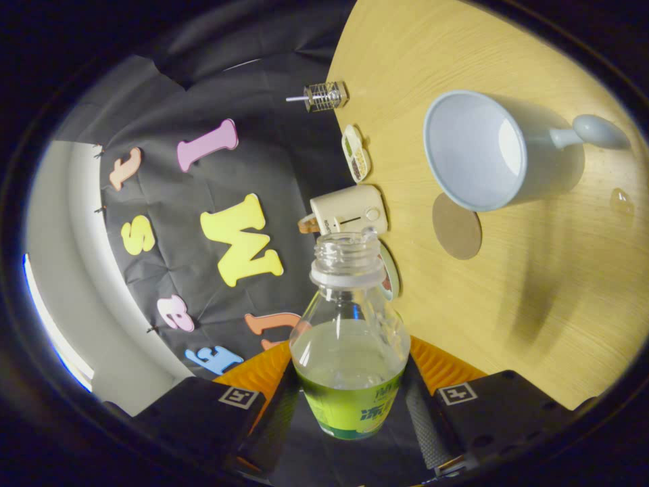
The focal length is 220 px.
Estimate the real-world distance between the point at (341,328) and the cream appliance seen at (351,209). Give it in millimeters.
approx 398 mm
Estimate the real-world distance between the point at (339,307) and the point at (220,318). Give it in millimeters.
approx 992 mm
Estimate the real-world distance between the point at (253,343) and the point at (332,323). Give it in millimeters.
approx 1025 mm
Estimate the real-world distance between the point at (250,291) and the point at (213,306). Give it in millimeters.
approx 224 mm
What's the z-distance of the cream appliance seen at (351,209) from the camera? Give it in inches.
Approximately 18.2 in.
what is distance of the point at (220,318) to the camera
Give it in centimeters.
Somewhere near 87.0 cm.
